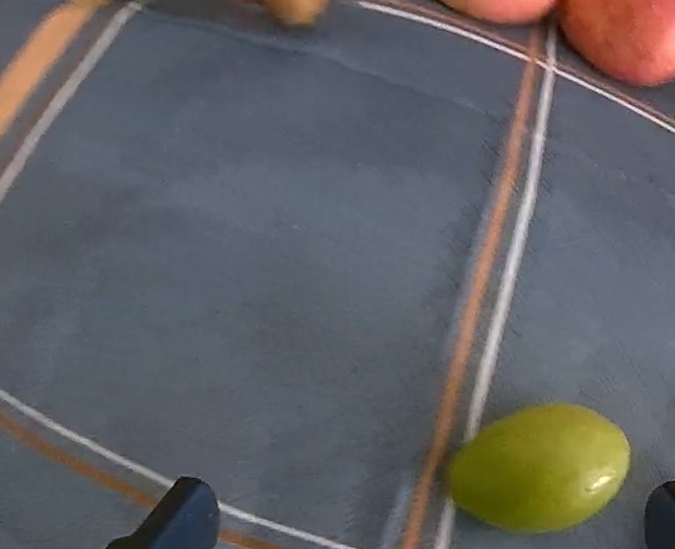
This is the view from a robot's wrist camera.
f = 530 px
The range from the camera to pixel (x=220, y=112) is 19.1 cm.
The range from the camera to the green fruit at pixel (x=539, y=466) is 12.0 cm.
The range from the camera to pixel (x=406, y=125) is 19.5 cm.
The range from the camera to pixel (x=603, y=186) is 19.3 cm.
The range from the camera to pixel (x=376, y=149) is 18.9 cm.
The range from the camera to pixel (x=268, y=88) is 19.7 cm.
